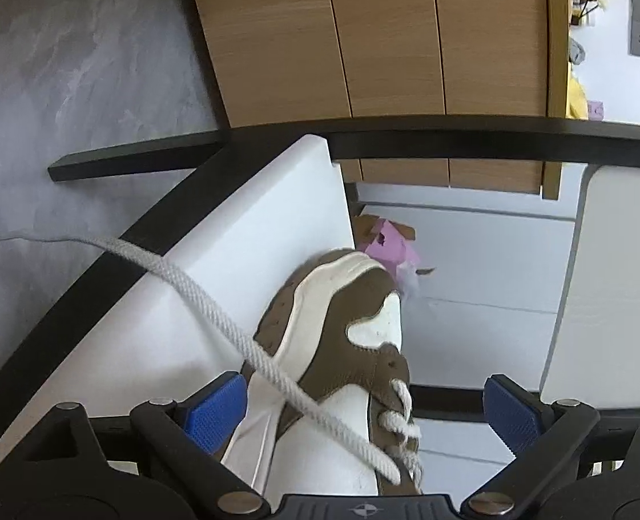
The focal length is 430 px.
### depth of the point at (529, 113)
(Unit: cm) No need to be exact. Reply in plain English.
Looking through the camera, the point at (529, 113) is about 51 centimeters away.

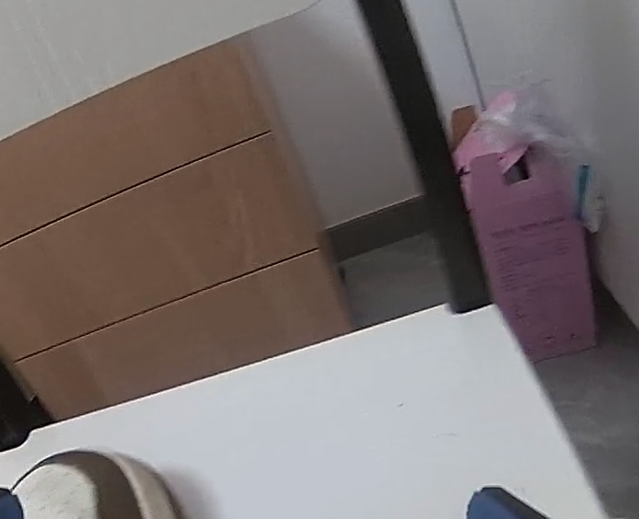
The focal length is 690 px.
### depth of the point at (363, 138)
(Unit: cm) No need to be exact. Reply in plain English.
Looking through the camera, the point at (363, 138) is about 119 centimeters away.

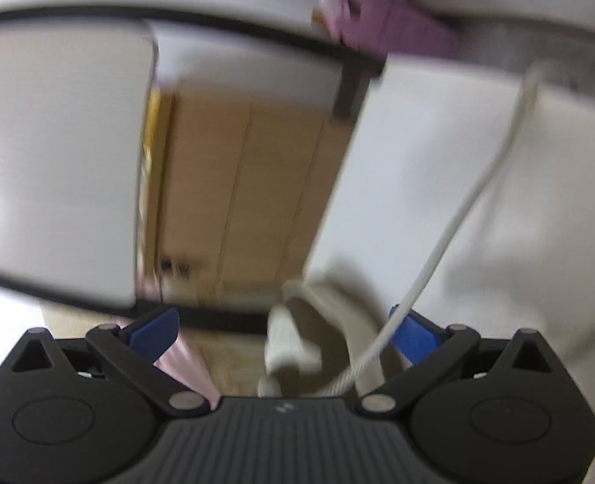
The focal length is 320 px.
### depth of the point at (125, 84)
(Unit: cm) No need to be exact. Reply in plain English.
Looking through the camera, the point at (125, 84) is about 21 centimeters away.

